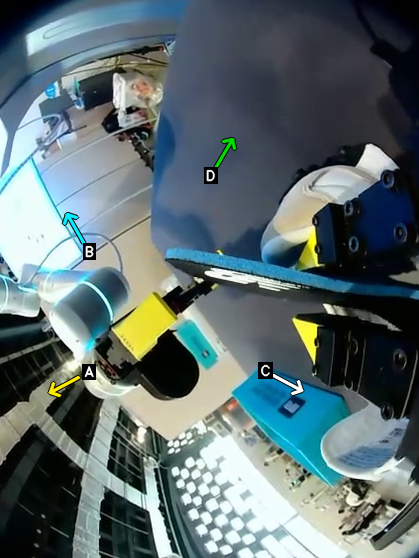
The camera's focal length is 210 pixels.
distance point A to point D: 584 centimeters
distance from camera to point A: 343 centimeters
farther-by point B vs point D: 158 centimeters
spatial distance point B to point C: 243 centimeters
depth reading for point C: 41 centimeters
